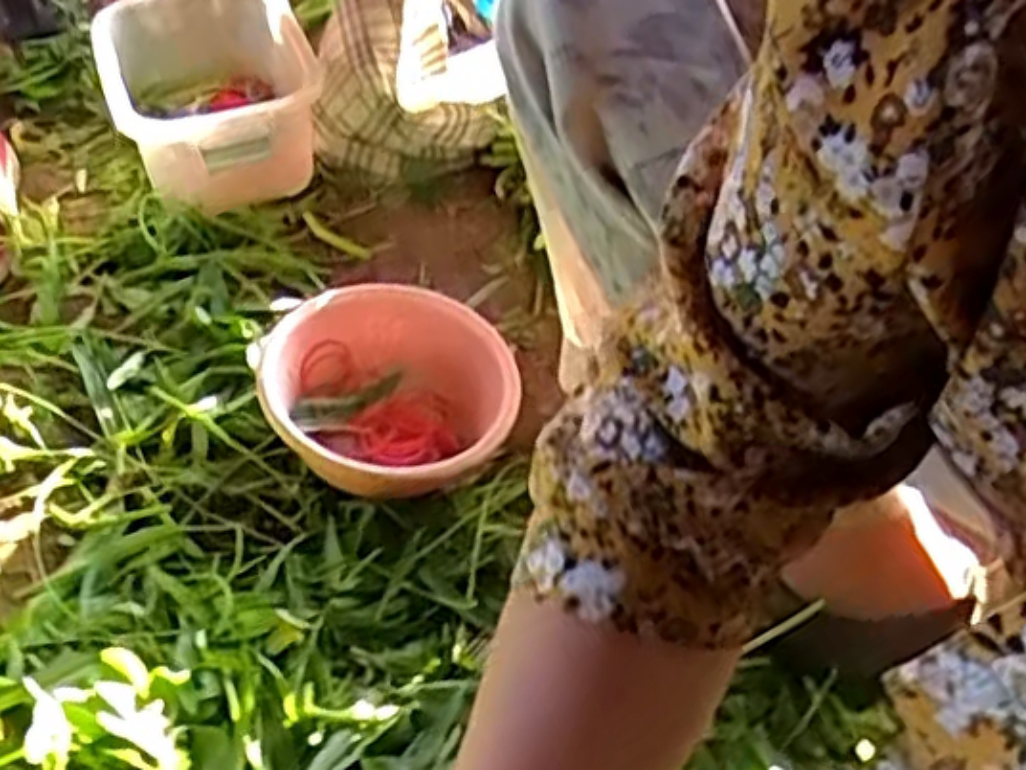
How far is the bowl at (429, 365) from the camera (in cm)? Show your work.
Edges: (255, 389), (523, 391)
Physical span ≈ 19.9 cm
Apparent span = √((523 − 255)² + (391 − 389)²) = 268 px
Focal length ≈ 1110 px
Distance = focal length × physical span / apparent span = 1110 × 19.9 / 268 = 82.4 cm
